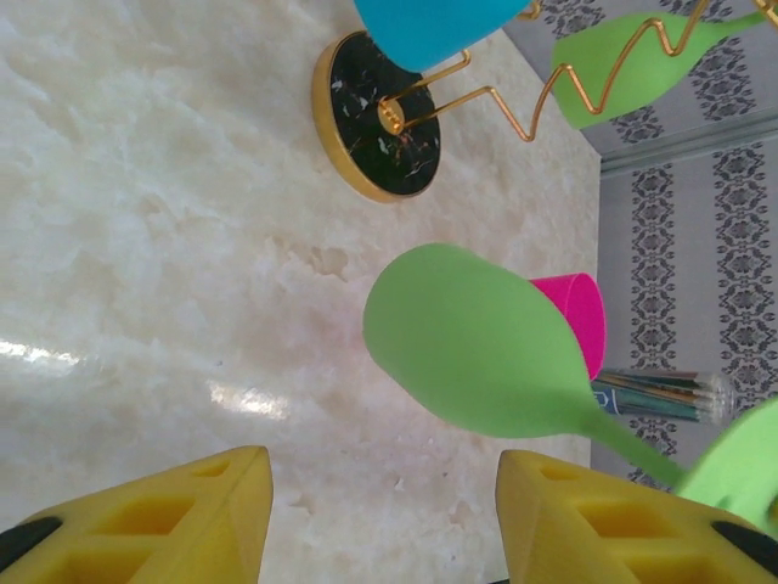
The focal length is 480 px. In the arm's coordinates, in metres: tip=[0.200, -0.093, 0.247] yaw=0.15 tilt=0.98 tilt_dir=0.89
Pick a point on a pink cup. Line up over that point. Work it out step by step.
Pink cup: at (579, 310)
Where the gripper would land: (56, 399)
Error right in the image ≈ 0.326 m
Error up in the image ≈ 0.064 m
Image right, in the arm's axes = (cos(yaw), sin(yaw)) = (cos(0.15), sin(0.15)) = (0.989, 0.149)
Image up, in the arm's axes = (-sin(yaw), cos(yaw)) = (-0.149, 0.989)
Move = error right × image right + error up × image up = 0.326 × (0.989, 0.149) + 0.064 × (-0.149, 0.989) = (0.313, 0.112) m
New position = tip + move = (0.200, -0.093) + (0.313, 0.112) = (0.513, 0.019) m
Length of the move = √(0.313² + 0.112²) = 0.332 m
Lined up before the move (within 0.02 m)? 0.332 ≥ 0.02, so no
